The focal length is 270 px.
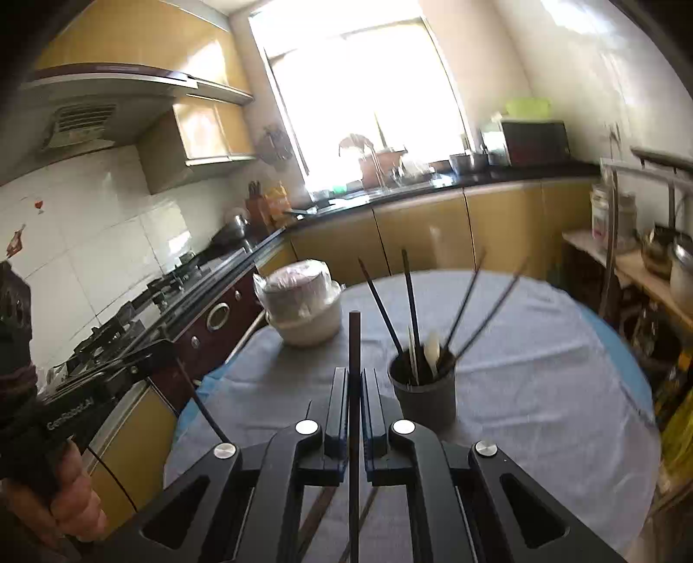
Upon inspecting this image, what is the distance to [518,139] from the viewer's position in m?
0.960

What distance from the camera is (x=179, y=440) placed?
40.1cm

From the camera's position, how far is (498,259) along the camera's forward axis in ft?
3.745

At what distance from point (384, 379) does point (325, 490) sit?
8.21 inches

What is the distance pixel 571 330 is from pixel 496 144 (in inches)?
50.29

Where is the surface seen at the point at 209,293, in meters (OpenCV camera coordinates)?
(-0.400, -0.032, 0.676)

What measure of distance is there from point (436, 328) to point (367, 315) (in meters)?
0.175

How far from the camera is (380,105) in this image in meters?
1.356

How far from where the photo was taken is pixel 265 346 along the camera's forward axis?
632mm

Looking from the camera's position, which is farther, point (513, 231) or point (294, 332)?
point (513, 231)

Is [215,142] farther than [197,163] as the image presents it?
Yes

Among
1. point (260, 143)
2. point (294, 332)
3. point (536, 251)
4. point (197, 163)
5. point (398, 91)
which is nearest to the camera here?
point (294, 332)

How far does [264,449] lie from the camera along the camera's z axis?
74 mm

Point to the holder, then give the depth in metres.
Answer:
(422,396), 0.269 metres

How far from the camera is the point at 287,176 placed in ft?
5.268

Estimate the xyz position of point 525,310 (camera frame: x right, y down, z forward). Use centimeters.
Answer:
(34.8, 1.0, 45.2)

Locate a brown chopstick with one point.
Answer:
[354,329]

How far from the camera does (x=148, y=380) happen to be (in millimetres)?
434

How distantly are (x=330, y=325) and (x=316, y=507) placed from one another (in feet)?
1.223
